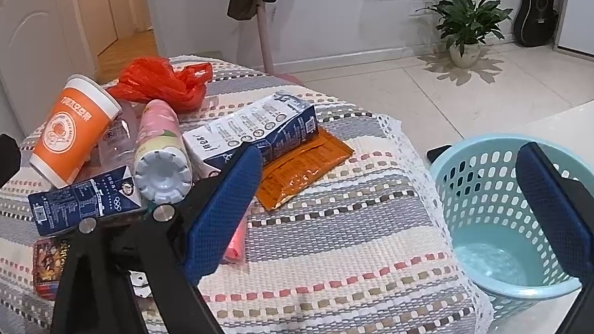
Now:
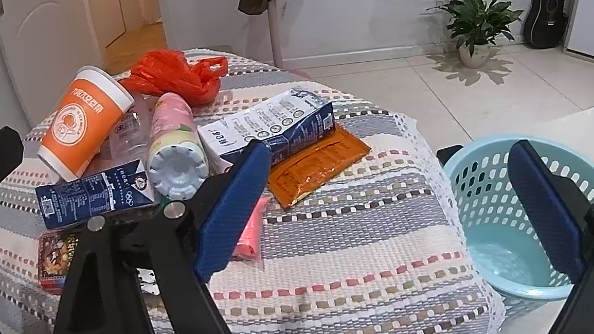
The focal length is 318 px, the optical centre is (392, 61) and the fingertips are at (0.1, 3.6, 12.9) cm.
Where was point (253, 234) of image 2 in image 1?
[238, 237]
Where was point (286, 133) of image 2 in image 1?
[269, 136]
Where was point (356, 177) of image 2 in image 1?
[339, 180]
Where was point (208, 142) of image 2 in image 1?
[192, 147]
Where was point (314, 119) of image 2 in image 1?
[296, 122]
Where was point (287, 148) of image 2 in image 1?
[270, 152]
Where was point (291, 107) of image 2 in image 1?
[274, 111]
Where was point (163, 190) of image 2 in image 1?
[148, 195]
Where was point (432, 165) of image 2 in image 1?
[417, 166]
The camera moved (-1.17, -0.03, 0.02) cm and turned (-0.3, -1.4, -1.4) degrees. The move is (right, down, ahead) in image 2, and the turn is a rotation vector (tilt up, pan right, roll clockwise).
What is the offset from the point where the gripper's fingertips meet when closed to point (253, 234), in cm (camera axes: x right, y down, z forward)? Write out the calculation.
Match in image 1: (238, 237)
Lens distortion: too large to triangulate
Depth ≈ 20.3 cm
Right of the camera ≈ -10.8 cm
Down from the camera ≈ 13.4 cm
From the fingertips = (right, down, depth) - fingertips = (-10.8, 13.4, 20.3) - (0.1, 3.6, 12.9) = (-10.9, 9.8, 7.4) cm
Would the fingertips close on that exact spot? no
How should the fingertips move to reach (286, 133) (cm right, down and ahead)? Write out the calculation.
Match in image 1: (269, 136)
Lens distortion: too large to triangulate
Depth ≈ 27.7 cm
Right of the camera ≈ -9.7 cm
Down from the camera ≈ 6.6 cm
From the fingertips = (right, down, depth) - fingertips = (-9.7, 6.6, 27.7) - (0.1, 3.6, 12.9) = (-9.8, 3.0, 14.8) cm
Would the fingertips close on that exact spot? no
